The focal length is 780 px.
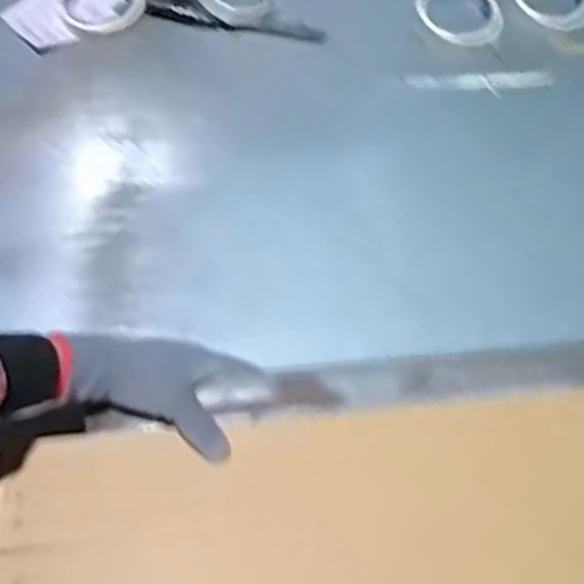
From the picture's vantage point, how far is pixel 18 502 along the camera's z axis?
53.7 centimetres

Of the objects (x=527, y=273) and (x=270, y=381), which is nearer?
(x=270, y=381)

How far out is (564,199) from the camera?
0.76 meters

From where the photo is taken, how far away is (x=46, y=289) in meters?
0.71

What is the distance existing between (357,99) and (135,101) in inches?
9.11

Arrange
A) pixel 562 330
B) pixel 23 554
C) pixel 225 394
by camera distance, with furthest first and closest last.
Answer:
pixel 562 330, pixel 225 394, pixel 23 554

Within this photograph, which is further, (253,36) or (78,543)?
(253,36)

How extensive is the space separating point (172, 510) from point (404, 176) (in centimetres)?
40.2

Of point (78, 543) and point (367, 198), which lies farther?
point (367, 198)

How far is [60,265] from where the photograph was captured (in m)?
0.72

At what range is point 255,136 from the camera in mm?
780

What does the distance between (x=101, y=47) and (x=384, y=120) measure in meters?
0.31

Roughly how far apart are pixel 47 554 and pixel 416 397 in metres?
0.29

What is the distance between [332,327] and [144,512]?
0.25m

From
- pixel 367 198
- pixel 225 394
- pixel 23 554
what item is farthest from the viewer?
pixel 367 198

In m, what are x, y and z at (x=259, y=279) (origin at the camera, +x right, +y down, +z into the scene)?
(-0.031, -0.013, 0.739)

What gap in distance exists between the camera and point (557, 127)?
2.632ft

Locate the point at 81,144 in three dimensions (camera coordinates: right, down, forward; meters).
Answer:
(-0.208, -0.147, 0.755)

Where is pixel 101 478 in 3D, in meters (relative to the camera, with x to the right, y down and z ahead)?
(-0.136, 0.132, 0.558)

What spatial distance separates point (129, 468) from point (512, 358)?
0.31 m

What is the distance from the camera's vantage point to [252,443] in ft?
1.92

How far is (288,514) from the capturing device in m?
0.57

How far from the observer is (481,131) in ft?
2.64
